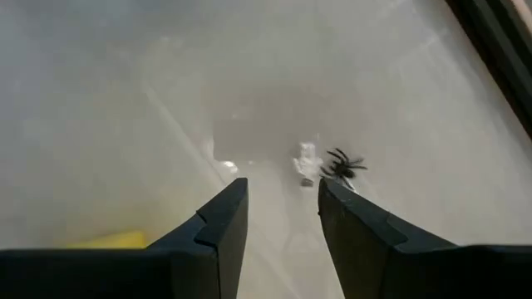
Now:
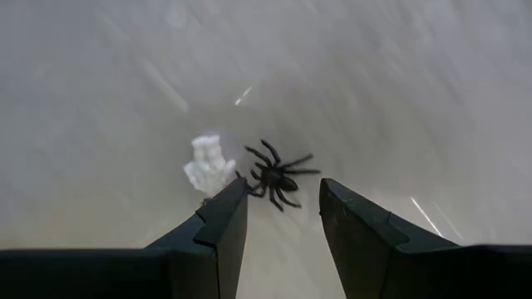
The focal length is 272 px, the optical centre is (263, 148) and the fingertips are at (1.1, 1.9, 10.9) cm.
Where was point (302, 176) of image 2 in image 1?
[357, 170]
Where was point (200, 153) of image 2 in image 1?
[305, 152]
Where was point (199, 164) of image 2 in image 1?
[304, 158]
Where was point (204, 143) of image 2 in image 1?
[309, 146]
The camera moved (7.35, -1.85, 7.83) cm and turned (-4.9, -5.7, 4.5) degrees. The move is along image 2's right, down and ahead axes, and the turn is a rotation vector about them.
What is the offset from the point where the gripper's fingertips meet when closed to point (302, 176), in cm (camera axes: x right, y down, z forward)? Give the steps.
In image 1: (357, 170)
Lens distortion: small
Without the rotation = (357, 170) rotated by (4.9, 5.7, -4.5) degrees = (389, 138)
Parallax in x = 389 - 302 = 87 px
Pixels from centre = 389 - 263 = 126 px
Depth = (focal length * move right - pixels from centre * move ahead) / parallax = (272 * 7.35 - 126 * 7.83) / 87 = (1999.2 - 986.58) / 87 = 1012.62 / 87 = 11.6 cm
Right of the camera = (x - centre x) * depth / focal length = (302 - 263) * 11.6 / 272 = 1.7 cm
Down from the camera = (y - centre y) * depth / focal length = (176 - 148) * 11.6 / 272 = 1.2 cm
From the fingertips = (right, down, depth) - fingertips = (1.7, 1.2, 11.6) - (1.1, 1.9, 10.9) = (0.6, -0.7, 0.7) cm
Would closing now pinch that exact spot? maybe
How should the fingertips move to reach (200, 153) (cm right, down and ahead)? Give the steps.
In image 1: (305, 152)
Lens distortion: small
Without the rotation = (305, 152) rotated by (4.9, 5.7, -4.5) degrees = (333, 124)
Parallax in x = 333 - 200 = 133 px
Pixels from centre = 333 - 263 = 70 px
Depth = (focal length * move right - pixels from centre * move ahead) / parallax = (272 * 7.35 - 70 * 7.83) / 133 = (1999.2 - 548.1) / 133 = 1451.1 / 133 = 10.9 cm
Right of the camera = (x - centre x) * depth / focal length = (200 - 263) * 10.9 / 272 = -2.5 cm
Down from the camera = (y - centre y) * depth / focal length = (153 - 148) * 10.9 / 272 = 0.2 cm
From the fingertips = (right, down, depth) - fingertips = (-2.5, 0.2, 10.9) - (1.1, 1.9, 10.9) = (-3.6, -1.7, 0.0) cm
Would closing now pinch that exact spot? maybe
